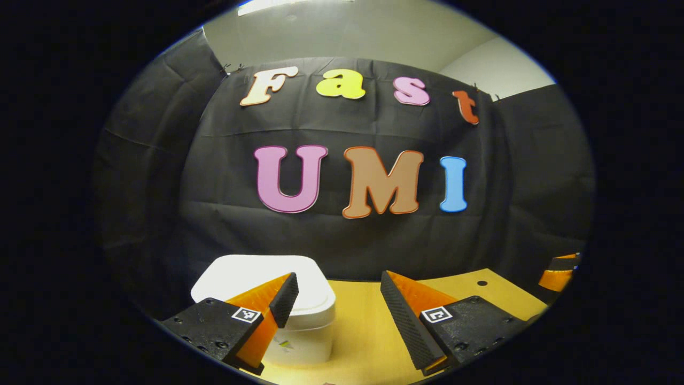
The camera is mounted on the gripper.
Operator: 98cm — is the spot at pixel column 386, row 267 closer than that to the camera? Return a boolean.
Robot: true
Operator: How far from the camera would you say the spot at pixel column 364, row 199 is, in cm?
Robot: 63.3cm
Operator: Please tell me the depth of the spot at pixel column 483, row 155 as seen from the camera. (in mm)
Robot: 583mm
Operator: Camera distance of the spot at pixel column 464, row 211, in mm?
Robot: 611mm
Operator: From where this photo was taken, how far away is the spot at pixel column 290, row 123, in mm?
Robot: 636mm
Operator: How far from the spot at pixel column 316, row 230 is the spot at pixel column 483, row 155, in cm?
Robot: 86.8cm
